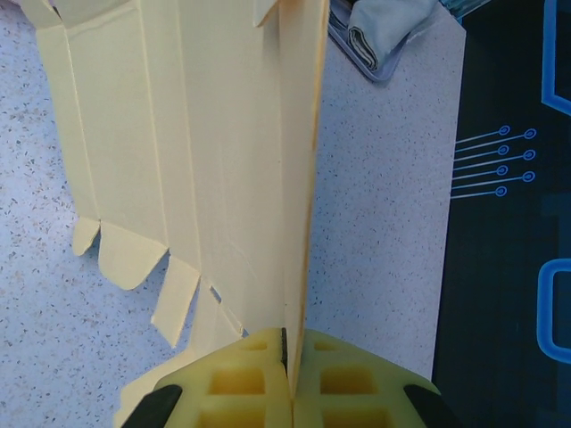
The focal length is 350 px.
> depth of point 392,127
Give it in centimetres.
Roughly 55.3 cm.
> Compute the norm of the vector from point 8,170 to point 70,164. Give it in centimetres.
Roughly 5.9 cm.
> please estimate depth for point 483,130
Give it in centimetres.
Roughly 61.6 cm.
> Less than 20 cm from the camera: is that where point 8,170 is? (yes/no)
No.
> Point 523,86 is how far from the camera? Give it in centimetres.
Roughly 58.0 cm.
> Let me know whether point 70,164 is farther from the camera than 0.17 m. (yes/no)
Yes.
